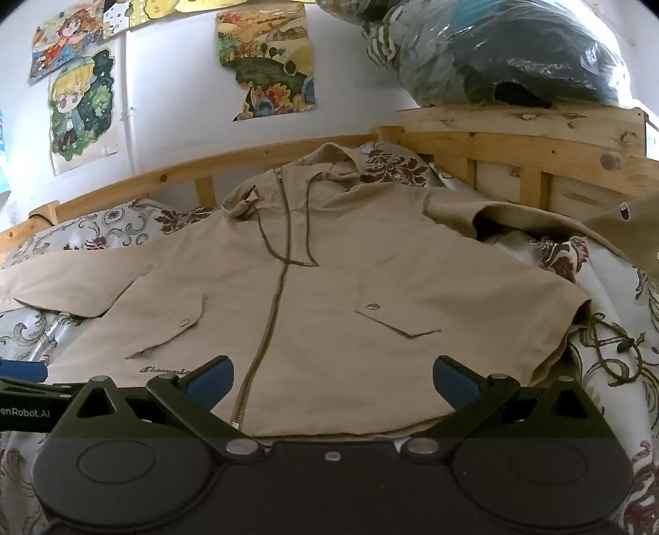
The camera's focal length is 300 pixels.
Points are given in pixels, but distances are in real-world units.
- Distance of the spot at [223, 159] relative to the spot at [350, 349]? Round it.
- About 66 cm
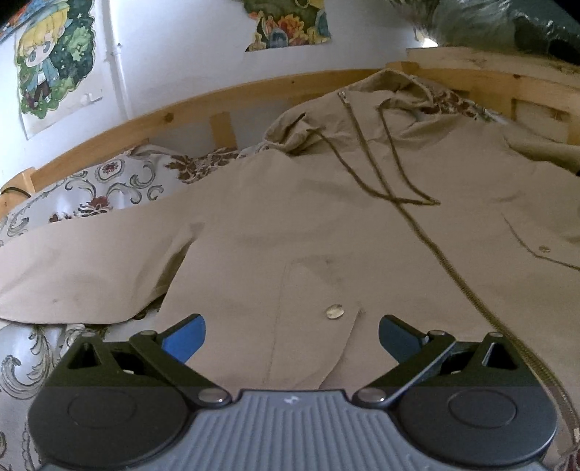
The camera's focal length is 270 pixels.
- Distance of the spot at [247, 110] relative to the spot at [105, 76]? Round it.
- About 38 cm
